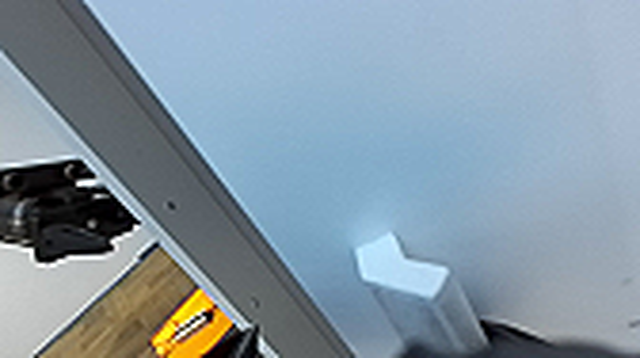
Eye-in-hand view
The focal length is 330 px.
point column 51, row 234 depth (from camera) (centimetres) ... 29
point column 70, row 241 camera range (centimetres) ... 30
